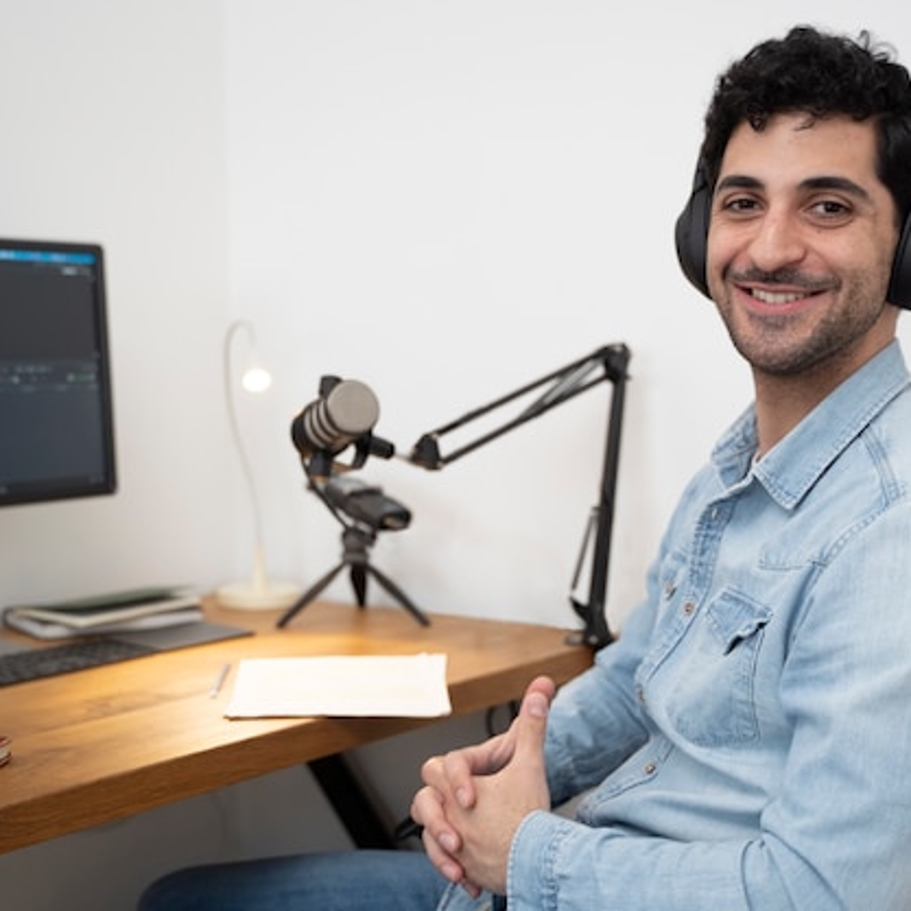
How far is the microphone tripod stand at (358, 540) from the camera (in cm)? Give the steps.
Edge pixels: (312, 478), (429, 624)
True span across the line of sight ≈ 28.4 cm
Span in the image = √((429 - 312)² + (624 - 478)²) = 187 px
Focal length ≈ 1270 px
Distance from the camera = focal length × true span / span in the image = 1270 × 28.4 / 187 = 192.9 cm
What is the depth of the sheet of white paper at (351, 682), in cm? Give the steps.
Edge pixels: (229, 687), (448, 685)
True span across the line of sight ≈ 25.6 cm
Span in the image = √((448 - 229)² + (687 - 685)²) = 219 px
Distance from the camera = focal length × true span / span in the image = 1270 × 25.6 / 219 = 148.5 cm
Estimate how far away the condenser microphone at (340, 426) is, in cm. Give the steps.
Edge pixels: (328, 376), (328, 475)
True span across the line of sight ≈ 12.9 cm
Span in the image = 475 - 376 = 99 px
Distance from the camera = focal length × true span / span in the image = 1270 × 12.9 / 99 = 165.5 cm
